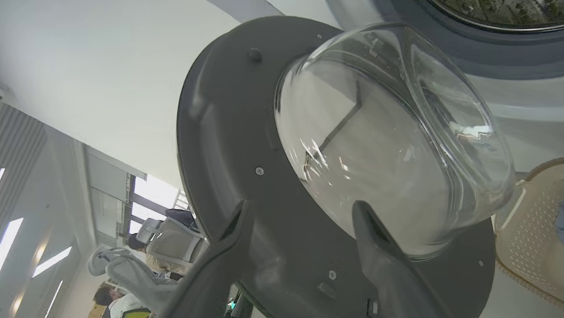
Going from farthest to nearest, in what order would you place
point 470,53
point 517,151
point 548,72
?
1. point 517,151
2. point 470,53
3. point 548,72

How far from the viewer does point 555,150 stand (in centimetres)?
41.2

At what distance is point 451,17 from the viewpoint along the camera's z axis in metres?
0.38

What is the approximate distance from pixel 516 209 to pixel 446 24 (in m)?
0.35

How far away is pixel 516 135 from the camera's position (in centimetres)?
43.7

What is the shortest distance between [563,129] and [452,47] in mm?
226

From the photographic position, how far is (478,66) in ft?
1.16

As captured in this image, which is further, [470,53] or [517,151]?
[517,151]

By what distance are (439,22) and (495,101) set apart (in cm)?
16.2

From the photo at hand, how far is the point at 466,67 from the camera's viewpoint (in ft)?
1.20

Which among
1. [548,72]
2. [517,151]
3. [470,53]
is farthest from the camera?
[517,151]

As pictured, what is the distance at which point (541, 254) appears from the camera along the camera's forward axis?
410mm

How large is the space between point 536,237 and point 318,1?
1.896ft

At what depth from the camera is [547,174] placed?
39.9 cm

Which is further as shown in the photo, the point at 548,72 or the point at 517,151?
the point at 517,151

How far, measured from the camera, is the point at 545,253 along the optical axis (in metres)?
0.41

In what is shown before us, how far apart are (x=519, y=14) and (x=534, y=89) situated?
0.733 ft

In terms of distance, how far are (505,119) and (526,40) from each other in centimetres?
13.6

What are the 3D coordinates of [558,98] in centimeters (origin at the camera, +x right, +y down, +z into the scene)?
(40.3, -8.9, 32.4)

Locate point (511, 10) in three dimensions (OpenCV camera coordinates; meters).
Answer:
(0.452, -0.294, 0.450)

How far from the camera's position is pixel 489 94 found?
38.6 cm

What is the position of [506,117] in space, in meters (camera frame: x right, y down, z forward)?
(0.393, -0.073, 0.403)
